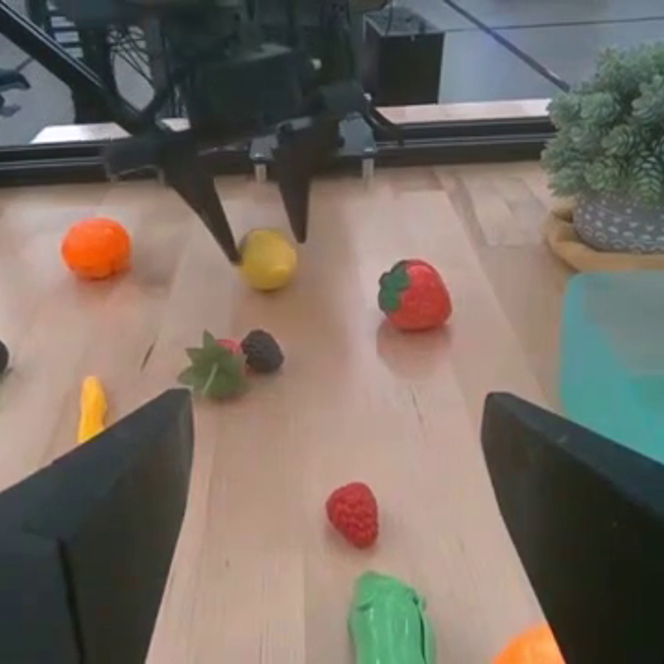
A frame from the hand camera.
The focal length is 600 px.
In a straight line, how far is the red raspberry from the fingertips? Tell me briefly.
It measures 17.3 centimeters.
